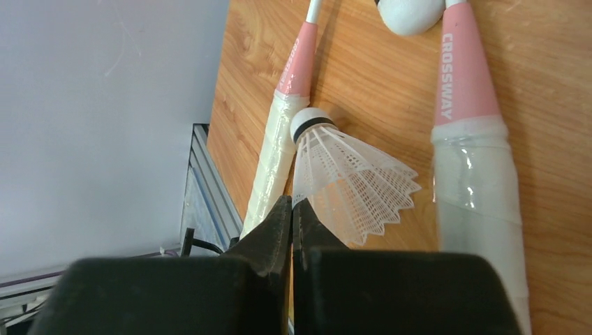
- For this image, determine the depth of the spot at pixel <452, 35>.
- ~109 millimetres
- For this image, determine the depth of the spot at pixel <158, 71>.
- ~389 millimetres
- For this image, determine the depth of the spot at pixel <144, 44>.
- ~362 millimetres
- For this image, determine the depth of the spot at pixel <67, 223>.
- ~464 millimetres
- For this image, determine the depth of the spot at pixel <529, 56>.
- ~102 millimetres
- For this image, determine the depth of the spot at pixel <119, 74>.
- ~370 millimetres
